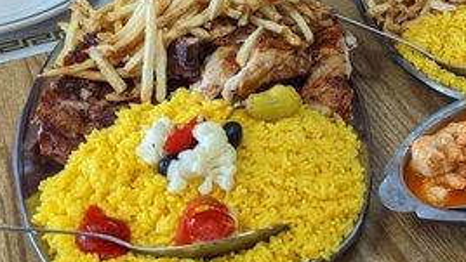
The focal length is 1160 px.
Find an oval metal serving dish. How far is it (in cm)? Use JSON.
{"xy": [44, 167], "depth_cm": 89.6}
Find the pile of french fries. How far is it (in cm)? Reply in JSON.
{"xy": [176, 18], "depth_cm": 98.6}
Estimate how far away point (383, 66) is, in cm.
107.7
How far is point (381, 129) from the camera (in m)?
0.996
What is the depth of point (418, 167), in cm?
90.6
